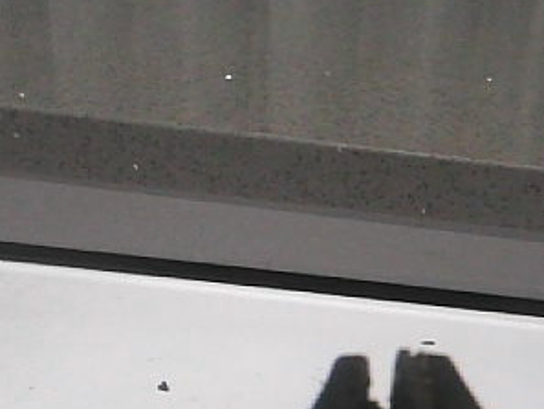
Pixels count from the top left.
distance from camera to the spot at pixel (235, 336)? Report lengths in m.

0.493 meters.

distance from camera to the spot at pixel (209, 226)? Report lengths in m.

0.541 meters.

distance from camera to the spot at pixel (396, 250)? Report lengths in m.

0.531 meters.

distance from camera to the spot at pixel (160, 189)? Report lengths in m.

0.534 meters.

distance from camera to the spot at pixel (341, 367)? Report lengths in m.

0.118 meters.

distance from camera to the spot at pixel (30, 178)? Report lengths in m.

0.545 meters.

